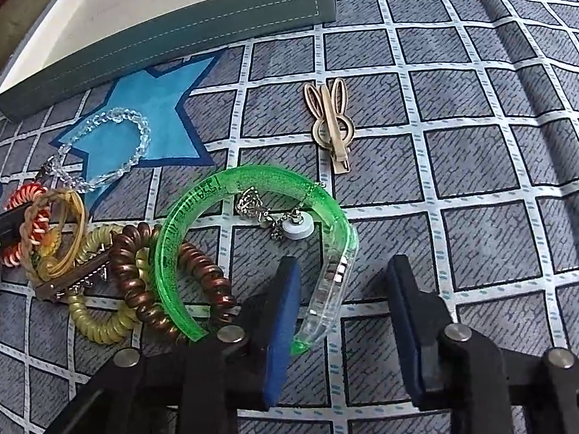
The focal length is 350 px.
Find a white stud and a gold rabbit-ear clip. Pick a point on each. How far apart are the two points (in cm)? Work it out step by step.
White stud: at (299, 227), depth ≈ 13.3 cm
Gold rabbit-ear clip: at (330, 120), depth ≈ 16.1 cm
Gap across the image ≈ 4.7 cm
Depth gap = 16.1 - 13.3 = 2.8 cm
Distance = √(gap across the image² + depth gap²) = √(4.7² + 2.8²) = 5.5 cm
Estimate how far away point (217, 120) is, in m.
0.171
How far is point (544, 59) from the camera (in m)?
0.170
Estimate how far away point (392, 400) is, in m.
0.105
